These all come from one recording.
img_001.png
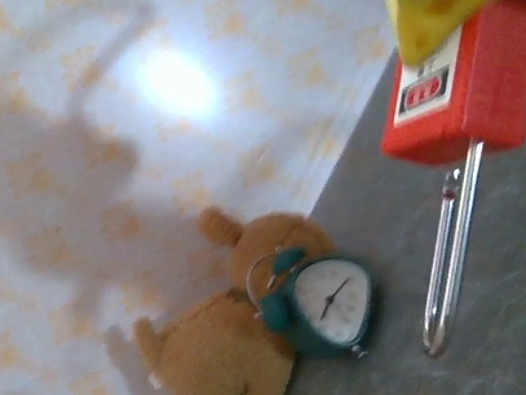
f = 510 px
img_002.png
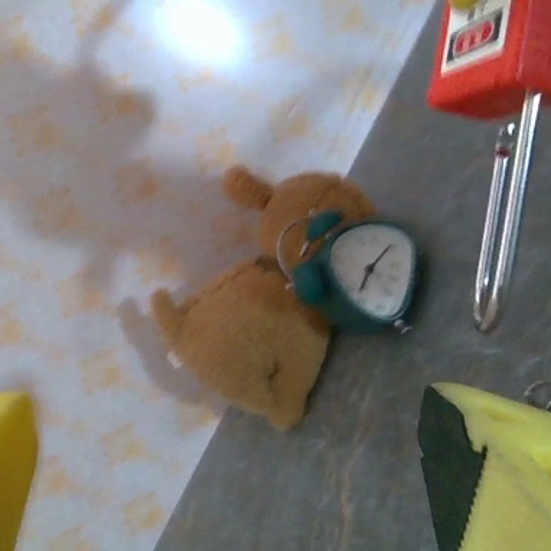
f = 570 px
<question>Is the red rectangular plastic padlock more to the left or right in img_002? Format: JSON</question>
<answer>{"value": "right"}</answer>
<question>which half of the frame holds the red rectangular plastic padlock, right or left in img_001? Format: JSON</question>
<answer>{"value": "right"}</answer>
